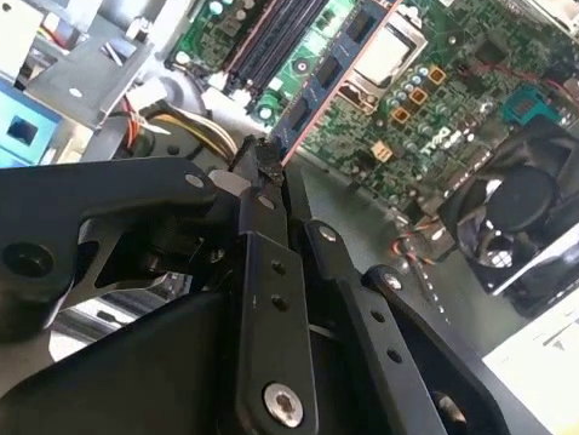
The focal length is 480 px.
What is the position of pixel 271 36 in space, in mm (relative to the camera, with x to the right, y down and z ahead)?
(-12, -123, 321)

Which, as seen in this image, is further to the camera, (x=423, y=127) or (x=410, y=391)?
(x=423, y=127)

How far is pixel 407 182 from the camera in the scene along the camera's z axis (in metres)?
0.40

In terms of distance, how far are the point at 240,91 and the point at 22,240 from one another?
28.3 cm

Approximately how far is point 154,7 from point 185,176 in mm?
267

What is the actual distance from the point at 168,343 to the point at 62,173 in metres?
0.04

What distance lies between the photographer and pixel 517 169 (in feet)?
1.03

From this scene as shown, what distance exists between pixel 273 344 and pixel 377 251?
0.892ft

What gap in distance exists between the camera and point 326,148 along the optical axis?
1.242 feet

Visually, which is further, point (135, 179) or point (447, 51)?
point (447, 51)

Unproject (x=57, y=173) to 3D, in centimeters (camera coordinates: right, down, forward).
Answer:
(-4.3, -0.8, 8.5)

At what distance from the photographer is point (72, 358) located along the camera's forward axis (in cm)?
6.3

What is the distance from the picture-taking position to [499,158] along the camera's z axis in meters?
0.33

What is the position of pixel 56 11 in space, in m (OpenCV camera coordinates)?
(-0.139, -0.123, 0.268)

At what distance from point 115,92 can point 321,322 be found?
19.2 cm

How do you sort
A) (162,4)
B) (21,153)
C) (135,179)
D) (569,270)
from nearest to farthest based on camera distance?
(135,179), (21,153), (569,270), (162,4)

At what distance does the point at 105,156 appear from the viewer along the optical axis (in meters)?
0.28

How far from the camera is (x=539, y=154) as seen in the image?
30.5 centimetres

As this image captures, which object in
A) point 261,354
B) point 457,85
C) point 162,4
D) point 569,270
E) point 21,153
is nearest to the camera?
point 261,354

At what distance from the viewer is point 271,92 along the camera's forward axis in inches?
13.80

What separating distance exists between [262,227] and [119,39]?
263 millimetres

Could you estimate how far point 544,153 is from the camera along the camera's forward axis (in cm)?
30.2

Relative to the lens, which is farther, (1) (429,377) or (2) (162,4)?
(2) (162,4)
